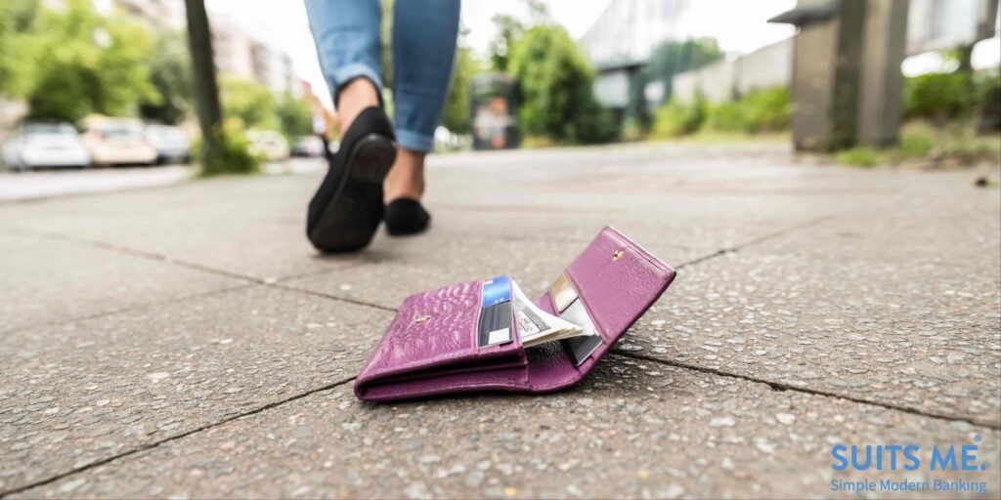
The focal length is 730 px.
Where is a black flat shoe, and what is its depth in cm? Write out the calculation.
Location: (353, 186)
Edges: (329, 251), (380, 108)
Size in the image = √((380 - 329)² + (251 - 108)²) = 152 px
Actual size ≈ 20.0 cm
Depth = focal length × actual size / size in the image = 730 × 20.0 / 152 = 96.1 cm
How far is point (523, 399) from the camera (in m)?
0.55
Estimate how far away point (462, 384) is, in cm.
54.9
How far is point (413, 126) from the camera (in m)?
1.23
